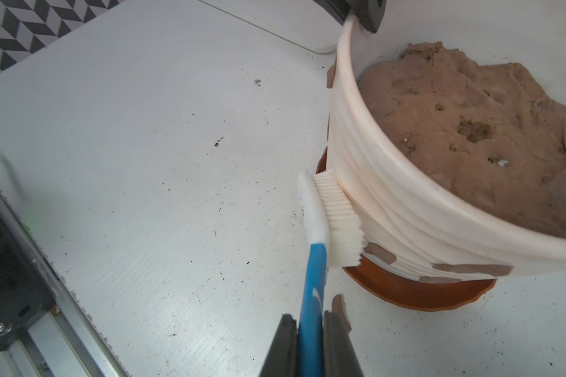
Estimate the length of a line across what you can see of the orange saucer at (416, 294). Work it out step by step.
Physical size ~ 11.2 cm
Opposite edges: (350, 276), (477, 298)
Apparent size = sqrt((477 - 350)**2 + (298 - 276)**2) = 129 px
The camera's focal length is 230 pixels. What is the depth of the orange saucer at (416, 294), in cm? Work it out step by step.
Distance = focal length * physical size / apparent size = 230 * 11.2 / 129 = 20.0 cm
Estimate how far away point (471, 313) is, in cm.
22.9
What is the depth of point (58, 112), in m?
0.32
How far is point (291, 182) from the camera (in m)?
0.28
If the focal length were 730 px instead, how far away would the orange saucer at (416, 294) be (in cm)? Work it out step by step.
Distance = focal length * physical size / apparent size = 730 * 11.2 / 129 = 63.4 cm
